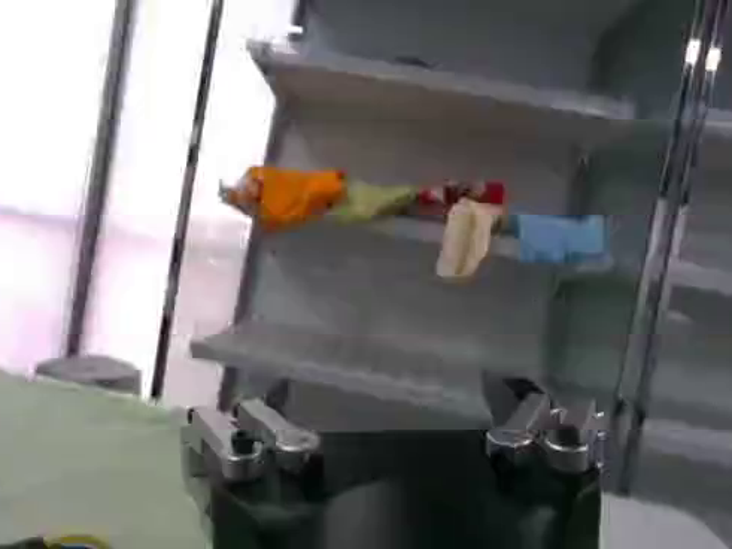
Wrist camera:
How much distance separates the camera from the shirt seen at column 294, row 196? The shirt seen at column 294, row 196 sits about 1104 mm away.
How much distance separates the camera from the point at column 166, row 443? The point at column 166, row 443 sits about 452 mm away.
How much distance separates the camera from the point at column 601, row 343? The point at column 601, row 343 sits about 1187 mm away.
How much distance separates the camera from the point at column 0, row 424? The point at column 0, row 424 sits about 438 mm away.
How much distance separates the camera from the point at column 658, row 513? The point at column 658, row 513 sits about 477 mm away.
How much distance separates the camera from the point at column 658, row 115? The point at column 658, row 115 sits about 1077 mm away.
